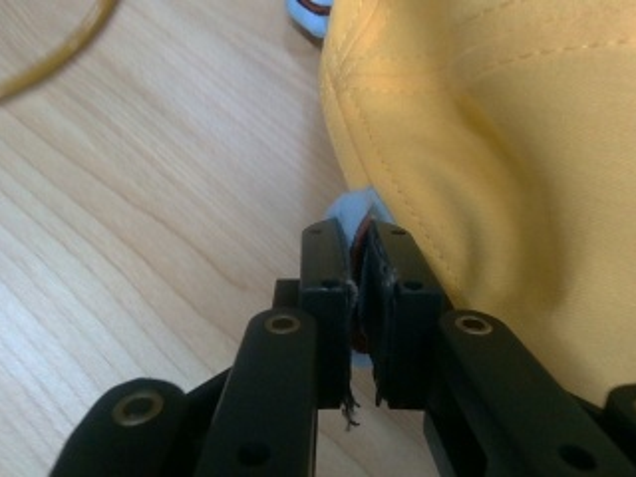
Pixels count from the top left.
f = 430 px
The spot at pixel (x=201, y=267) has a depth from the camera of 15.7 centimetres.
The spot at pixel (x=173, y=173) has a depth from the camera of 16.5 centimetres.
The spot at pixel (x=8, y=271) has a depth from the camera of 14.7 centimetres.
